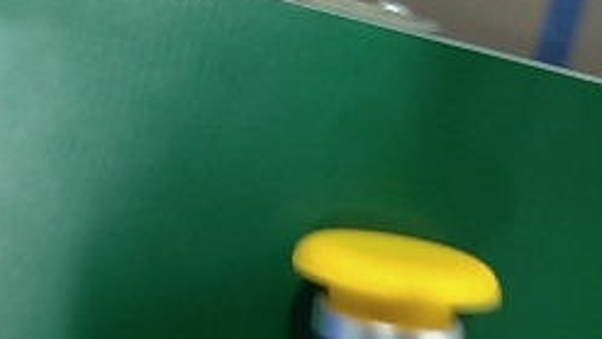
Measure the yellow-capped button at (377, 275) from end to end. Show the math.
Physical span ≈ 4.3 cm
Edges: (292, 259), (501, 299)
Span in pixels = sqrt((501 - 292)^2 + (299 - 259)^2) = 213 px
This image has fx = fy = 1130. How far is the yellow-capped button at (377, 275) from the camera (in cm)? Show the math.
Depth = focal length * physical span / span in pixels = 1130 * 4.3 / 213 = 22.8 cm
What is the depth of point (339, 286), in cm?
22.6
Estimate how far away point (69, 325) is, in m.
0.231
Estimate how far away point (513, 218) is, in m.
0.235
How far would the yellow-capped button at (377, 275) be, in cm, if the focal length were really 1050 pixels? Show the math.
Depth = focal length * physical span / span in pixels = 1050 * 4.3 / 213 = 21.2 cm
